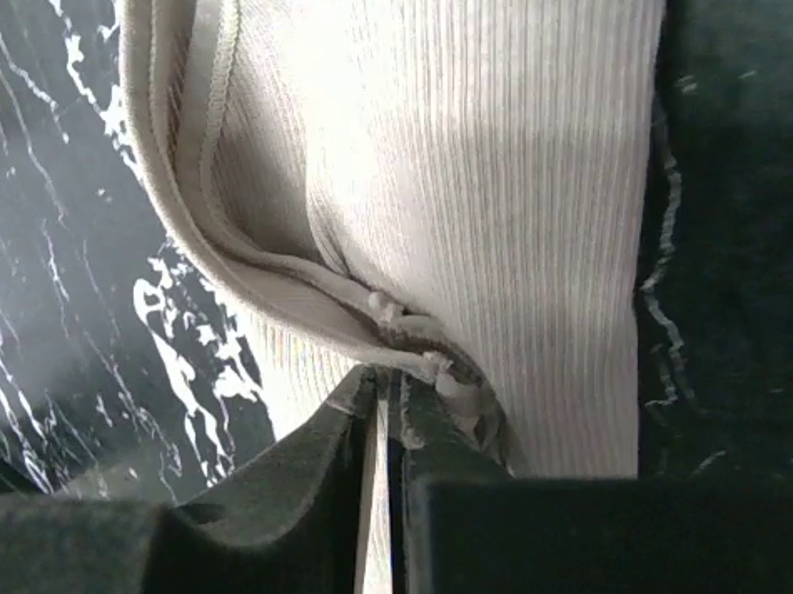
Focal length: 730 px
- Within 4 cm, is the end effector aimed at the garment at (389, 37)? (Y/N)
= N.
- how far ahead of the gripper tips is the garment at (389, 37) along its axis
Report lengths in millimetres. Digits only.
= 17
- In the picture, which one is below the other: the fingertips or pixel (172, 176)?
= The fingertips.
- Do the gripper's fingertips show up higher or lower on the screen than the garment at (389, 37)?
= Lower.
